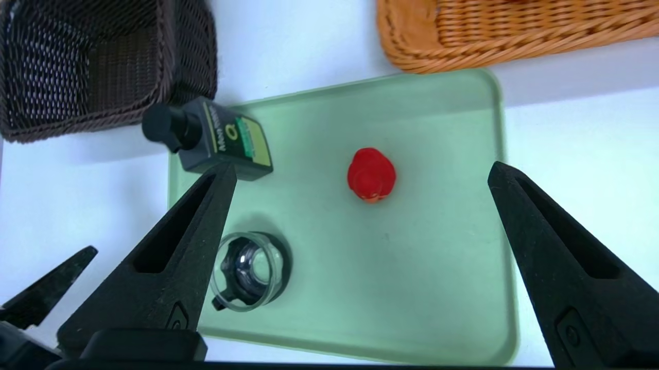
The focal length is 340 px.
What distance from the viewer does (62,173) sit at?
542 millimetres

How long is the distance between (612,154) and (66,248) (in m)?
0.700

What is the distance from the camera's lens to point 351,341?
331 mm

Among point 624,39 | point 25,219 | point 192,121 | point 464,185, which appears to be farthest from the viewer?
point 25,219

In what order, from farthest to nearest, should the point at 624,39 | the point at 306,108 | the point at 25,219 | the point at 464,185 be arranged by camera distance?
1. the point at 25,219
2. the point at 306,108
3. the point at 464,185
4. the point at 624,39

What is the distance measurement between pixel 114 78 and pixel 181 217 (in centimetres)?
52.0

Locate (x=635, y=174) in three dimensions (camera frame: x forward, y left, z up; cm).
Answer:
(25.9, -23.7, 0.9)

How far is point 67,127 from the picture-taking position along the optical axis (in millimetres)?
374

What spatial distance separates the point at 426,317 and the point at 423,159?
148mm

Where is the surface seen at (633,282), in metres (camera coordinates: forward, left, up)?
(0.070, -0.064, -0.020)

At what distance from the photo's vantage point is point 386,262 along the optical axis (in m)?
0.325

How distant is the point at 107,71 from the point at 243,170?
0.329 meters

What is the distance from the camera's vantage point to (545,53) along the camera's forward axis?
8.45 inches

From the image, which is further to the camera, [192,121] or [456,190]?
[456,190]

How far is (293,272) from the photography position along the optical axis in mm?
362

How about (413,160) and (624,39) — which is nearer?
(624,39)

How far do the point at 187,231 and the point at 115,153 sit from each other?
505 mm

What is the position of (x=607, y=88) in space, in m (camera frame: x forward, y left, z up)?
(0.271, -0.225, 0.081)

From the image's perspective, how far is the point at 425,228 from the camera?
1.031 ft

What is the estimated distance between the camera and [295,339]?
1.158 ft

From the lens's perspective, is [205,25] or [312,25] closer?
[312,25]

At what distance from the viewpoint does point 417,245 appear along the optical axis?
316 millimetres

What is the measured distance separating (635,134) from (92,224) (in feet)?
2.145
